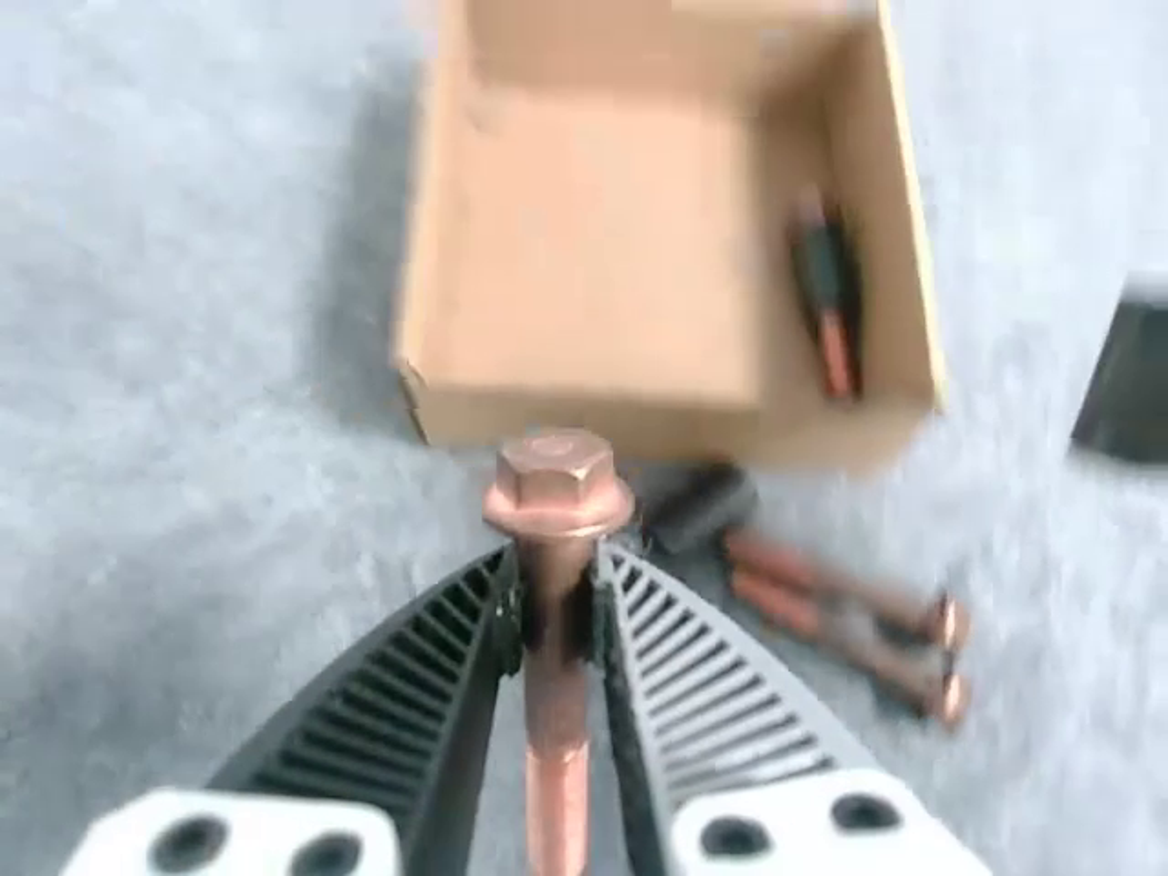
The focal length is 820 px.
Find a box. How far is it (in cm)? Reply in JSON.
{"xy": [617, 150], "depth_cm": 31.3}
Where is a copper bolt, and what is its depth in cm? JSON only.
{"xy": [557, 497], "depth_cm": 10.9}
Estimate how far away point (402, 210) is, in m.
0.305
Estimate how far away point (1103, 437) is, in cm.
15.1
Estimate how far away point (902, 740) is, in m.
0.235
